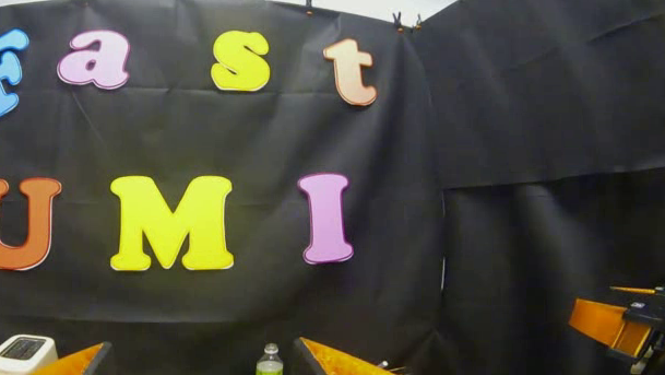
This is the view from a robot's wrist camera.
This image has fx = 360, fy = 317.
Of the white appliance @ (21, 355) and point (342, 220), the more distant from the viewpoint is point (342, 220).
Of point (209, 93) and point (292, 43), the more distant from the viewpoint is point (292, 43).
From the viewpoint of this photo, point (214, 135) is 92.6 cm away.
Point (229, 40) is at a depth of 98.8 cm.
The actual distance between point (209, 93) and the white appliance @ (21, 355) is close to 92.8 cm.
